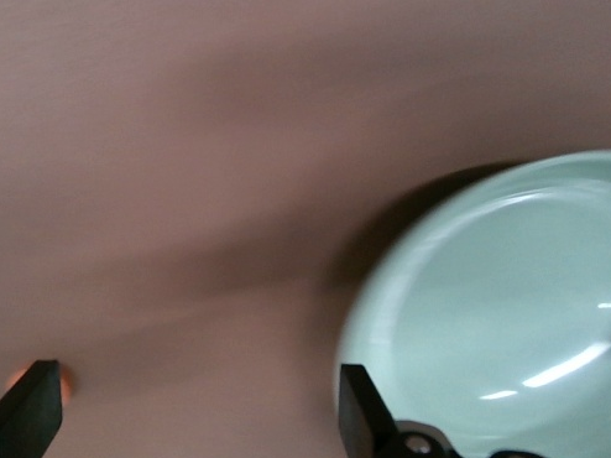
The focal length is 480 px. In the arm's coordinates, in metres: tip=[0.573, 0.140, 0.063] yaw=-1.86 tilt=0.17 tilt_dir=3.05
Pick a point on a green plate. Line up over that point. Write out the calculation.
Green plate: at (418, 310)
Spot straight below the gripper: (206, 284)
Error right in the picture ~ 0.102 m
Error up in the picture ~ -0.014 m
Picture right, in the arm's axes = (cos(yaw), sin(yaw)) = (cos(-1.86), sin(-1.86)) = (-0.285, -0.958)
Picture up, in the arm's axes = (-sin(yaw), cos(yaw)) = (0.958, -0.285)
Move = error right * picture right + error up * picture up = 0.102 * (-0.285, -0.958) + (-0.014) * (0.958, -0.285) = (-0.042, -0.094) m
New position = tip + move = (0.573, 0.140) + (-0.042, -0.094) = (0.531, 0.046) m
Distance to move = sqrt((-0.042)**2 + (-0.094)**2) = 0.103 m
Lined up before the move (within 0.02 m)? 0.103 >= 0.02, so no
